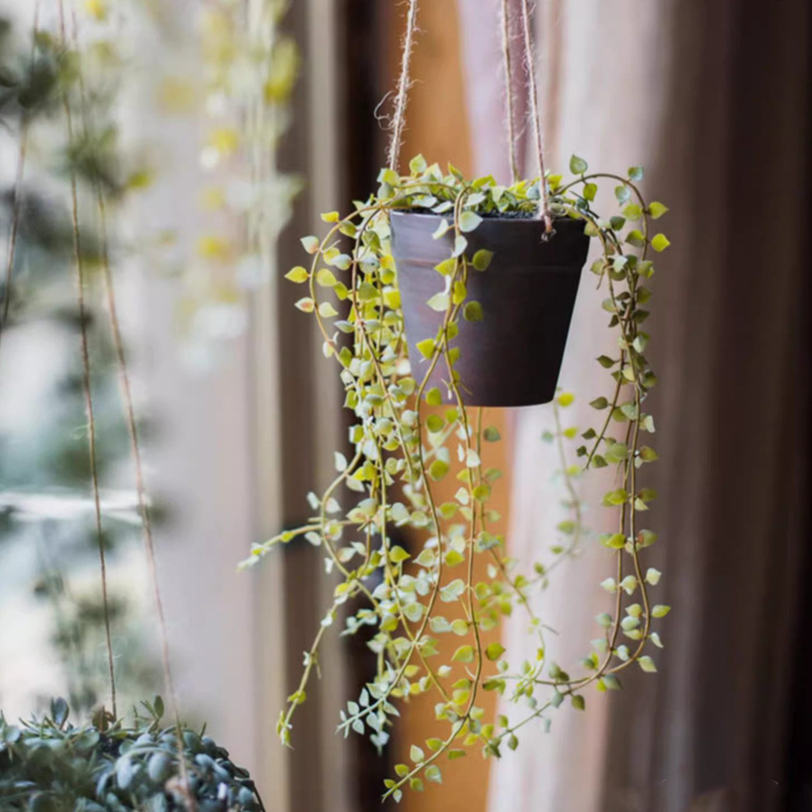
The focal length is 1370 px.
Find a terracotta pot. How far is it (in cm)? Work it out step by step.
Pixel: (504, 301)
Edge pixels: (436, 215), (550, 400)
Size in pixels = √((550 - 436)² + (400 - 215)²) = 217 px
True size ≈ 11.9 cm
Distance = focal length × true size / size in pixels = 1370 × 11.9 / 217 = 75.1 cm
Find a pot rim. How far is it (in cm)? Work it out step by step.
Pixel: (491, 217)
Edge pixels: (389, 212), (586, 222)
Size in pixels = √((586 - 389)² + (222 - 212)²) = 197 px
True size ≈ 10.6 cm
Distance = focal length × true size / size in pixels = 1370 × 10.6 / 197 = 73.7 cm
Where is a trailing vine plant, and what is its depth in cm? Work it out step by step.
Pixel: (458, 452)
Edge pixels: (439, 779), (478, 180)
Size in pixels = √((478 - 439)² + (779 - 180)²) = 600 px
True size ≈ 35.6 cm
Distance = focal length × true size / size in pixels = 1370 × 35.6 / 600 = 81.3 cm
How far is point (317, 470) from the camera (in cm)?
105.4
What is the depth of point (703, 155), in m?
1.00
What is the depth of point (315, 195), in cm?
101.6
